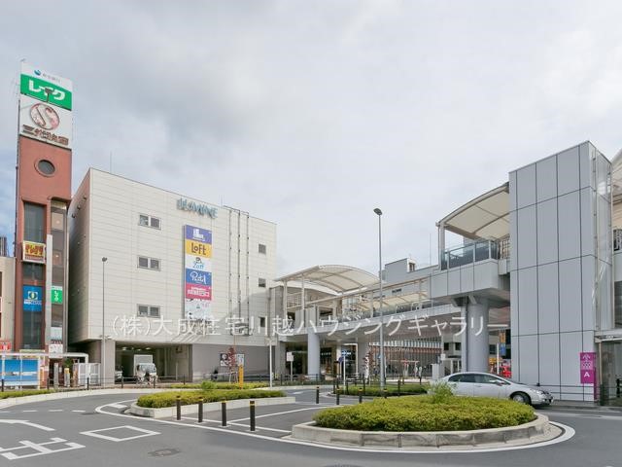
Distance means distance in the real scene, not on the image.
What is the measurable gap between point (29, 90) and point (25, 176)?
722 centimetres

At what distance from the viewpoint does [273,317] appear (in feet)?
207

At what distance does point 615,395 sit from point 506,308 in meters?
11.5

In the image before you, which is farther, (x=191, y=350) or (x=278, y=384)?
(x=191, y=350)

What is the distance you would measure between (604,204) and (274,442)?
19925 millimetres

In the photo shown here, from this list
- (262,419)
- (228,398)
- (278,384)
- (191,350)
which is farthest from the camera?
(191,350)

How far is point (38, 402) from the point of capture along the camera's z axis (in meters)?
30.2

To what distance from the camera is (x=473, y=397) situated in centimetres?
1533

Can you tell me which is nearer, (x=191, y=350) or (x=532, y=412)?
(x=532, y=412)

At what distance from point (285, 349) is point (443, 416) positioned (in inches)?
2100

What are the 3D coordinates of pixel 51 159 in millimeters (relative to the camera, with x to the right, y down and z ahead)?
(-21660, -6194, 49656)

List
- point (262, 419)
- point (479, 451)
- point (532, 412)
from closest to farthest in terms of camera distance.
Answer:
point (479, 451)
point (532, 412)
point (262, 419)

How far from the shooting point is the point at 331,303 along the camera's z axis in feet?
213

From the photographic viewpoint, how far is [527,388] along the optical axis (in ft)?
73.2

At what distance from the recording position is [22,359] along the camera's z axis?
1583 inches

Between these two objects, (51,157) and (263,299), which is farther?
(263,299)

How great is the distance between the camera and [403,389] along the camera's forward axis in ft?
98.1

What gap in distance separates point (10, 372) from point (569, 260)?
114ft

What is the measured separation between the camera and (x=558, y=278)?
84.4 feet

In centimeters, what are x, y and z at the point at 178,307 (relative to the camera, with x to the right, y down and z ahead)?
(-1241, 695, 5575)

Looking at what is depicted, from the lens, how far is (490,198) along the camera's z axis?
30281 mm

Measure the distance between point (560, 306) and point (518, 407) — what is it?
12.3 m

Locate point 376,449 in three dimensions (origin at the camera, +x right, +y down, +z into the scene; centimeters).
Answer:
(131, 433, 1194)
